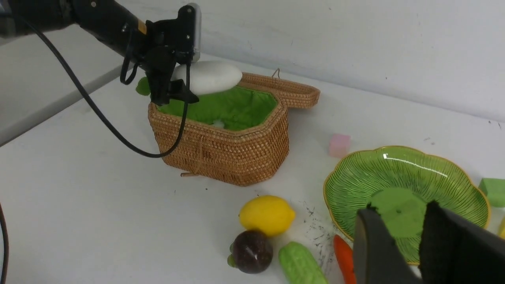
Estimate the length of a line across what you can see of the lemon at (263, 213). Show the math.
Physical size ≈ 8.2 cm
Edges: (243, 206), (291, 223)
Size in pixels = √((291 - 243)² + (223 - 206)²) = 51 px
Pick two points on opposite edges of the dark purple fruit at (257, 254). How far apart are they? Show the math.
Physical size ≈ 6.2 cm
Edges: (233, 241), (271, 262)
Size in pixels = √((271 - 233)² + (262 - 241)²) = 43 px
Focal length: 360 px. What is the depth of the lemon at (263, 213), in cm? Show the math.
Depth = focal length · physical size / size in pixels = 360 · 8.2 / 51 = 57.9 cm
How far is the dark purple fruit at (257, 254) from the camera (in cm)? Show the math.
Depth = focal length · physical size / size in pixels = 360 · 6.2 / 43 = 51.9 cm
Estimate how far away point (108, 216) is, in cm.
66.5
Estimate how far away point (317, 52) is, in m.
0.91
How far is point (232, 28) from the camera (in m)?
1.03
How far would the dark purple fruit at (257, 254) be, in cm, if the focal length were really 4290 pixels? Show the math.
Depth = focal length · physical size / size in pixels = 4290 · 6.2 / 43 = 618.6 cm
